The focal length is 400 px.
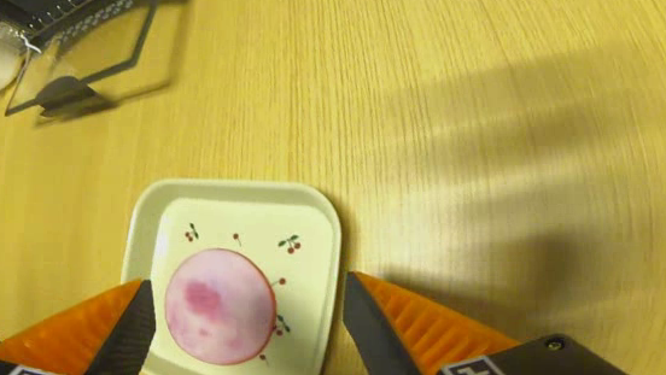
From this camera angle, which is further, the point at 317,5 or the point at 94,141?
the point at 94,141

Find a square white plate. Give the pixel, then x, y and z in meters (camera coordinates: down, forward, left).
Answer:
[309,215], at (0.018, 0.218, 0.013)

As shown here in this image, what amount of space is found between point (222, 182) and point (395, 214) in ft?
0.35

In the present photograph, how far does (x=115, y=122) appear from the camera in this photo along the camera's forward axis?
305mm

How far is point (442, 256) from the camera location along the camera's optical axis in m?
0.19

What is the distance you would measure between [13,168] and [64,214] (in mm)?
176

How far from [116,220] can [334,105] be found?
8.02 inches

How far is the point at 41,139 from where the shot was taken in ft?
1.18

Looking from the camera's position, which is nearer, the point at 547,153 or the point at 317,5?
the point at 547,153

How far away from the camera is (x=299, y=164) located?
0.743 ft

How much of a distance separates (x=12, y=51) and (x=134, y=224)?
461 mm

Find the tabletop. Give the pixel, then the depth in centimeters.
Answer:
[490, 45], 19.2 centimeters

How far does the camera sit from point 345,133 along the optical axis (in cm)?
21.9

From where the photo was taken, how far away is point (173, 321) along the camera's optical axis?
231 millimetres

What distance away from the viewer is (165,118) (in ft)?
0.92

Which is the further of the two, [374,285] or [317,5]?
[317,5]

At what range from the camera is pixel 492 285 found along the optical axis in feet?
0.57

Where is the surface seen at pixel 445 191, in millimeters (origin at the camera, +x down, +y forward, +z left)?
(4, 191, -58)

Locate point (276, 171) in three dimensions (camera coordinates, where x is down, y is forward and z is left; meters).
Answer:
(-0.011, 0.231, 0.034)
